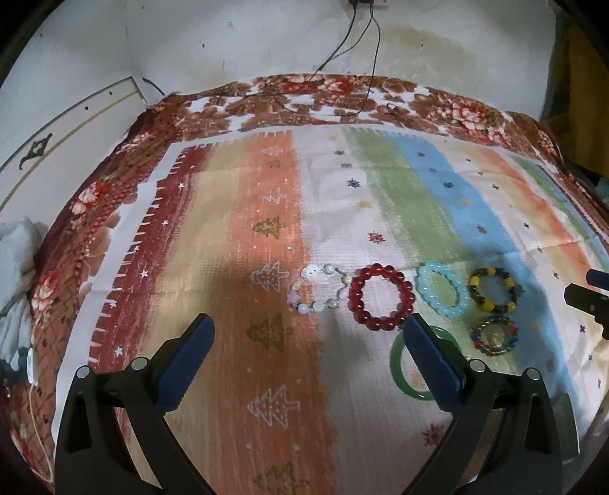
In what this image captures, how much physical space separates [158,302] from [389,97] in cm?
89.0

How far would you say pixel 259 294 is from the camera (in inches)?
9.11

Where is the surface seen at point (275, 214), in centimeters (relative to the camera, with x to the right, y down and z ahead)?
(-4.4, -4.9, 30.7)

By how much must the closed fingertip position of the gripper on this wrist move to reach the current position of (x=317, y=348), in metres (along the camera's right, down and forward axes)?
(0.008, 0.050, 0.064)

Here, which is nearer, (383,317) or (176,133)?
(383,317)

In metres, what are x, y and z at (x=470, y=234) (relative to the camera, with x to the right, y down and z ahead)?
(0.242, -0.026, 0.289)

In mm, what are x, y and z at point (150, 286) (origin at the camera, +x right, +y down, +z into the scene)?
(-189, 42, 232)

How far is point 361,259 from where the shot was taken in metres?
0.26

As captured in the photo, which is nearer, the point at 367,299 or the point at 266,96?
the point at 367,299

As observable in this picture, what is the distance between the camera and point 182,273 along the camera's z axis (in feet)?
0.81

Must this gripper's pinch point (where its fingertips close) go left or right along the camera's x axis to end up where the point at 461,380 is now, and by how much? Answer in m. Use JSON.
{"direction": "right", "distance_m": 0.052}

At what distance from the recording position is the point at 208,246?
0.895ft

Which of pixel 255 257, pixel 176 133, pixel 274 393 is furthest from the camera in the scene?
pixel 176 133

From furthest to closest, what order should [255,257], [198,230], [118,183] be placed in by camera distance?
[118,183] → [198,230] → [255,257]

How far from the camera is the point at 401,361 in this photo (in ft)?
0.60

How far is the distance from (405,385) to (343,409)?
0.06 metres

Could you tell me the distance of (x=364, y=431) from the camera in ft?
0.47

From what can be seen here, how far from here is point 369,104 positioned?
2.102 feet

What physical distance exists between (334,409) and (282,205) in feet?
0.84

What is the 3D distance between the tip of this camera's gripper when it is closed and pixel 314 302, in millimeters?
96

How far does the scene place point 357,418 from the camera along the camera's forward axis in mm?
151

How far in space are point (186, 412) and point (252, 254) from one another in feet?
0.61

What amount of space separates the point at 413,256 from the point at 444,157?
34.7 cm

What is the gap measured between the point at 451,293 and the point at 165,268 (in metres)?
0.34

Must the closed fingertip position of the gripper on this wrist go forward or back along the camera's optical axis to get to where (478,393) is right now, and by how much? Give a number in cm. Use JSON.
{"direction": "back", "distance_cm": 8.2}

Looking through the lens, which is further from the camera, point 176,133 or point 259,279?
point 176,133

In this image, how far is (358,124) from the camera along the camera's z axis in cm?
52.8
